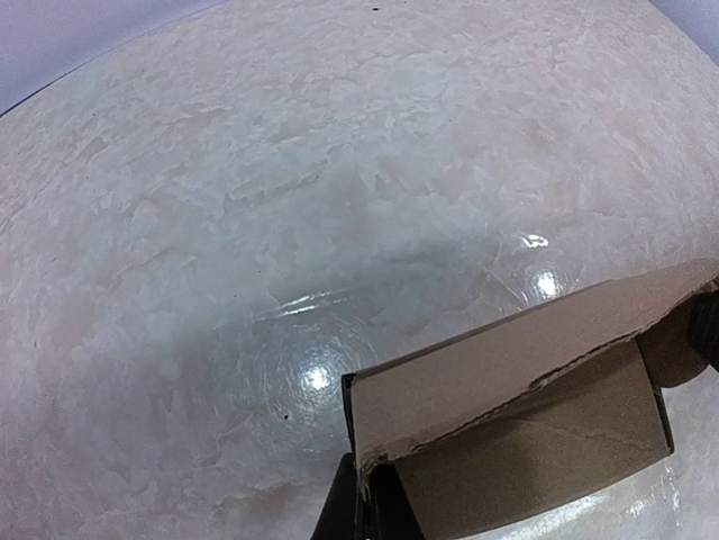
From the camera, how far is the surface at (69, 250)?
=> ~0.267 meters
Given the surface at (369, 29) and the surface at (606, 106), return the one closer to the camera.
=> The surface at (606, 106)
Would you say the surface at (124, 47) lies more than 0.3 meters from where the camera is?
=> Yes
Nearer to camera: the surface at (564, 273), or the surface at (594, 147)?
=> The surface at (564, 273)
